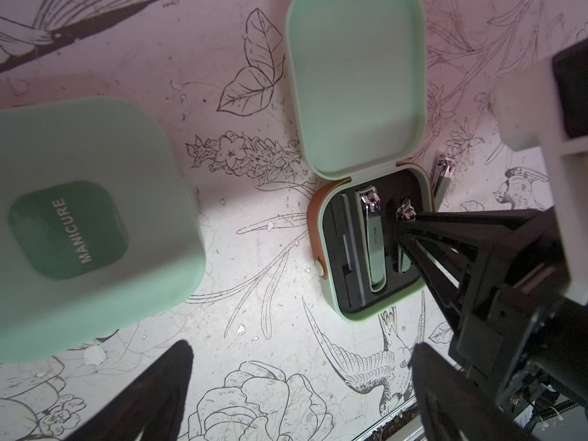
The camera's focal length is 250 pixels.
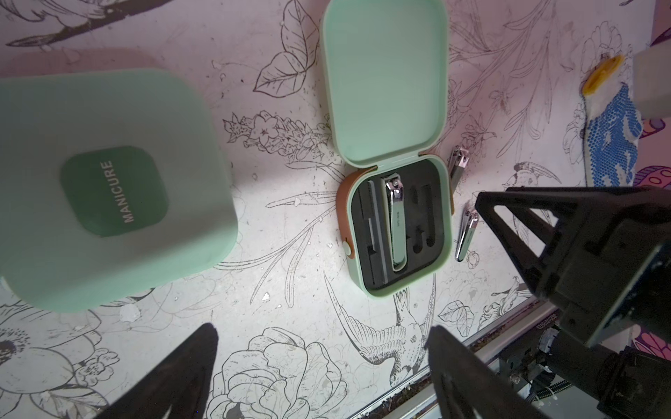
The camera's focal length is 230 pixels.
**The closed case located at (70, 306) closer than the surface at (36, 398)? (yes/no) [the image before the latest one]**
Yes.

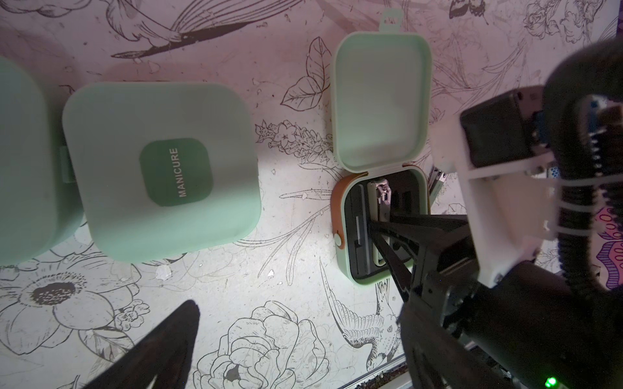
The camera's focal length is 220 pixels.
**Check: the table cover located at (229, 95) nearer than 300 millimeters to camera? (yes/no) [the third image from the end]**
Yes.

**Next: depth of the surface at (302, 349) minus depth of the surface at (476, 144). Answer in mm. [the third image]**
Approximately 114 millimeters.

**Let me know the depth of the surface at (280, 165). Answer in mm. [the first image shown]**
About 179 millimeters from the camera.

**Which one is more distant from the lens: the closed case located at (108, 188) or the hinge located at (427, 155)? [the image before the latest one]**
That's the hinge.

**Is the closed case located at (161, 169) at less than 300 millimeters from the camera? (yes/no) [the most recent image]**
Yes.

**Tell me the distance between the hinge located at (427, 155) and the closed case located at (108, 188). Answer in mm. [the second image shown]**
The distance is about 221 millimeters.

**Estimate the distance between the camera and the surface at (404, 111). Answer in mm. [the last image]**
Roughly 233 millimeters from the viewpoint.

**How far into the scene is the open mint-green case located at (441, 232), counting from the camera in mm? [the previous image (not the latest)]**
About 232 millimeters from the camera.

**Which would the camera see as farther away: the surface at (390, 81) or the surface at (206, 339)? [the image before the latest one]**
I'd go with the surface at (390, 81).

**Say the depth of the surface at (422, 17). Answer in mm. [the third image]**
The camera is 228 millimeters from the surface at (422, 17).

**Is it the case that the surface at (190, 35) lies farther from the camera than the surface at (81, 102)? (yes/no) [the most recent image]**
Yes.

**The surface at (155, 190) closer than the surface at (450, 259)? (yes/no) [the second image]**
Yes.

